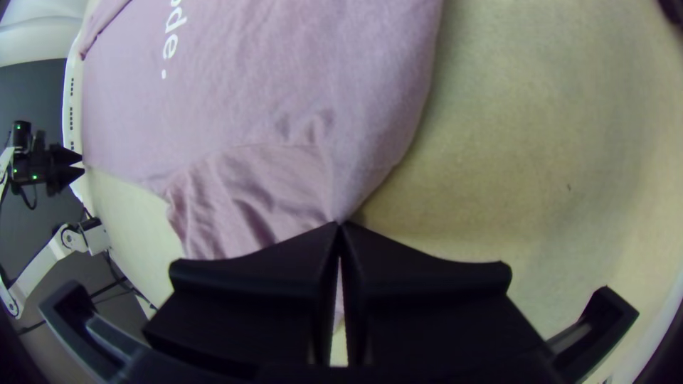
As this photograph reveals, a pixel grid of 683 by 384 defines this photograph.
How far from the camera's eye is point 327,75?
0.346 ft

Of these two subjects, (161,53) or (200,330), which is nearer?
(200,330)

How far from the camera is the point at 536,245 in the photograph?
0.287 feet

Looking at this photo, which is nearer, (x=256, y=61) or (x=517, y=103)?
(x=517, y=103)

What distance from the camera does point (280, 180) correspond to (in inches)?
4.78

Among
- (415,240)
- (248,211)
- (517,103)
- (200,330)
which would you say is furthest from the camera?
(248,211)

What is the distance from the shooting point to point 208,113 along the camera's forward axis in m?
0.13

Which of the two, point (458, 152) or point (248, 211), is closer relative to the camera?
point (458, 152)

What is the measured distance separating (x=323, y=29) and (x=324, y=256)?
0.315 feet

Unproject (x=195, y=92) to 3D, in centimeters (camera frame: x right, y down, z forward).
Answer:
(-9.6, -4.6, 13.4)

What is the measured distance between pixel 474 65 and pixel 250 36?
0.369 ft

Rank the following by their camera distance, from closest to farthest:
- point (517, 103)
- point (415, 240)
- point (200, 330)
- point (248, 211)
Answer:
point (200, 330) → point (517, 103) → point (415, 240) → point (248, 211)

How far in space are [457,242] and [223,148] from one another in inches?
5.40

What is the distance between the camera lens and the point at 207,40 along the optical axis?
12.4 centimetres

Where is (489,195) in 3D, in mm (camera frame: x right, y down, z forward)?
(64, 14, 93)

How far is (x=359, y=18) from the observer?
94 millimetres

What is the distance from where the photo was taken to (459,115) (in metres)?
0.09

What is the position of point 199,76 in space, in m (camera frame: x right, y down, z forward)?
(-0.092, -0.056, 0.131)

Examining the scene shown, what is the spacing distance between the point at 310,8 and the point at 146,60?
17.0 cm

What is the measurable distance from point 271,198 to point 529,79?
0.14 metres

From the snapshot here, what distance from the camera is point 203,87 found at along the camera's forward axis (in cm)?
13.1

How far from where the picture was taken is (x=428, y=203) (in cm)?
10.3

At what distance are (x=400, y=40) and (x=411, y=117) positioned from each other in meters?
0.03
